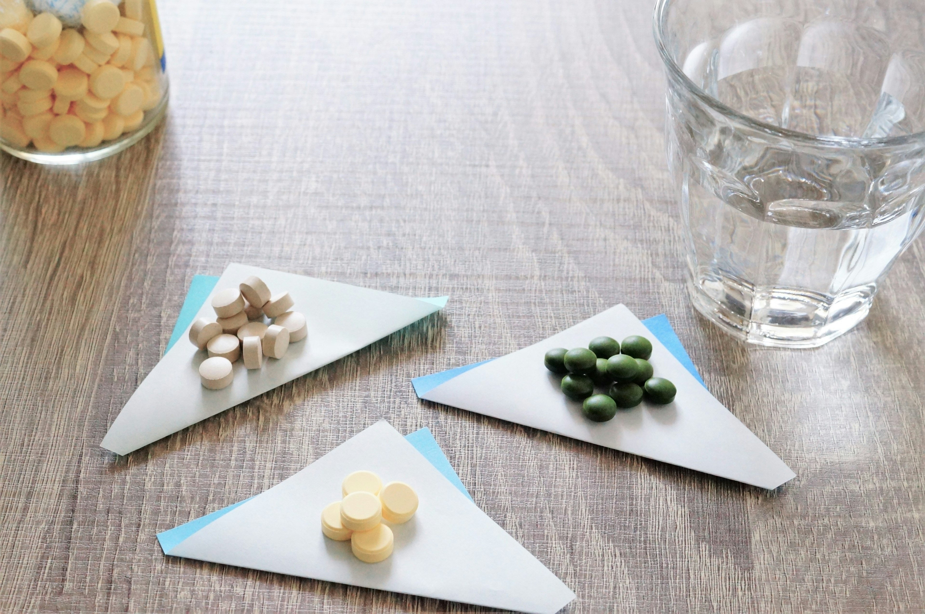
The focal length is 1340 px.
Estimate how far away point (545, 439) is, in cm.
36.7
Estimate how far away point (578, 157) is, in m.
0.458
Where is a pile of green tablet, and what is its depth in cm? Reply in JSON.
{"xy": [611, 374], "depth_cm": 37.1}
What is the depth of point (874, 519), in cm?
35.2
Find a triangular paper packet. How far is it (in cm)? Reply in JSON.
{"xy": [628, 430], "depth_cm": 36.6}
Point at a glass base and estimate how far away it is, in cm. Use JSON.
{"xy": [778, 312], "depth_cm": 39.2}
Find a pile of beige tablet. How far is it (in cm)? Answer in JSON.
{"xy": [245, 330], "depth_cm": 38.6}
